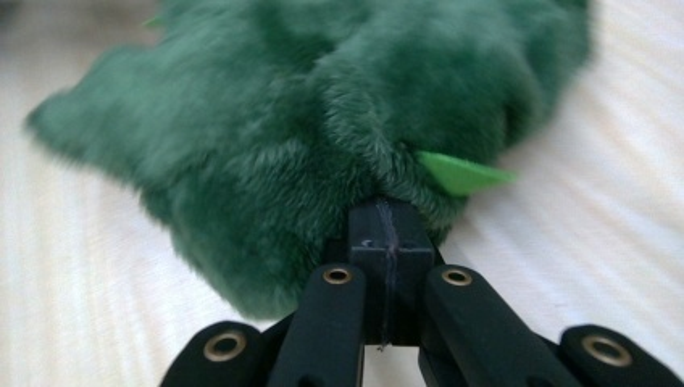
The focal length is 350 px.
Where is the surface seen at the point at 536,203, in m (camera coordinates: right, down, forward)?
(0.068, 0.004, 0.121)

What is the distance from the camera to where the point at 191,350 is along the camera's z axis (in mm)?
54

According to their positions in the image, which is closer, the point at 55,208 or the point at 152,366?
the point at 152,366

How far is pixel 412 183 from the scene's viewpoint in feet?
0.276

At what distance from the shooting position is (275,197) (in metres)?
0.079

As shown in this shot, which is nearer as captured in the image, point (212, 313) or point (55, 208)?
point (212, 313)

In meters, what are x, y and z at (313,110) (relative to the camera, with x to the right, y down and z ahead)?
(-0.006, -0.019, 0.079)

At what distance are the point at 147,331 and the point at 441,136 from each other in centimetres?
11.7

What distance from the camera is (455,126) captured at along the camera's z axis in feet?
0.279

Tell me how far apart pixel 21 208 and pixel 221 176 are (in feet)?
0.462

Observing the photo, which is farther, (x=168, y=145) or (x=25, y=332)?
(x=25, y=332)

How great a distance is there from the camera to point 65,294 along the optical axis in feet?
0.438

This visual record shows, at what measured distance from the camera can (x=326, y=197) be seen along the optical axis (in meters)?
0.081

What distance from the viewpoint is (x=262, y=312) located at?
8.4 cm

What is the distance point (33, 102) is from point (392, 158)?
0.209 metres

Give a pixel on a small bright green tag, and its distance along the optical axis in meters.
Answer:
(463, 171), 0.080 meters

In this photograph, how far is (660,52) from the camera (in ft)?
0.459

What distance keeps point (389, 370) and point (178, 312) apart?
78mm
